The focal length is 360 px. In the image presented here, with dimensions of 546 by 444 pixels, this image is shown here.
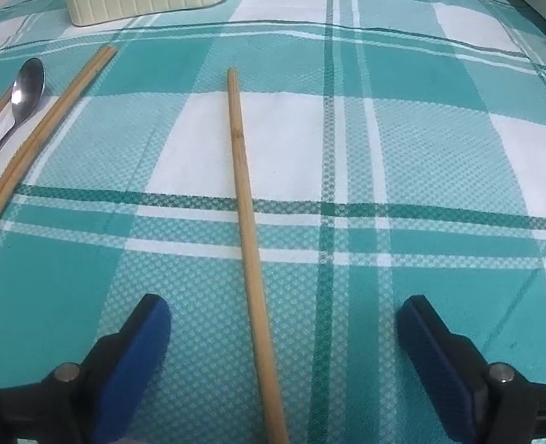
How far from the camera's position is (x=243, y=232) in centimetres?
13.6

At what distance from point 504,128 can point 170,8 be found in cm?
27.5

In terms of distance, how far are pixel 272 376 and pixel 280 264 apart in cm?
4.1

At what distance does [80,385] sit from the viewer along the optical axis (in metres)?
0.066

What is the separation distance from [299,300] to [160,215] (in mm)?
66

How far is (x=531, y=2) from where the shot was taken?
280 millimetres

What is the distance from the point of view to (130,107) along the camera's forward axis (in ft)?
0.613

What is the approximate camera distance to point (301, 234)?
13.8 cm

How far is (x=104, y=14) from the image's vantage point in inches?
10.22

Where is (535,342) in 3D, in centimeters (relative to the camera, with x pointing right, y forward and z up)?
(9.9, 10.4, -4.7)

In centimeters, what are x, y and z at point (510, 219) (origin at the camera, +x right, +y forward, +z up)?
(10.6, 13.7, -0.1)

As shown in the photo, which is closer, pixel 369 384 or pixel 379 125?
pixel 369 384

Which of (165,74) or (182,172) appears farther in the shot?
(165,74)

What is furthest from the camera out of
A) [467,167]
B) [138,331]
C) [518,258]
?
[467,167]

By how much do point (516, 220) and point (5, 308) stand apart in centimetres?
22.5

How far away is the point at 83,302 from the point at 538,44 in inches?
16.07

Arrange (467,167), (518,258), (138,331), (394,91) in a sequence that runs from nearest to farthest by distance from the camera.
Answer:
(138,331) < (518,258) < (467,167) < (394,91)

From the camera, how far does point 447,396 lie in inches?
2.87

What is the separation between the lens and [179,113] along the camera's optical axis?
7.16 inches

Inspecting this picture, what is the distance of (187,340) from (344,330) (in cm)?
5.2

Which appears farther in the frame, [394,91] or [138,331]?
[394,91]

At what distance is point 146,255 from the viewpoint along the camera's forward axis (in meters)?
0.133

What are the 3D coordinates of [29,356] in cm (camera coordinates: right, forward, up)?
(-9.1, 10.6, -5.2)
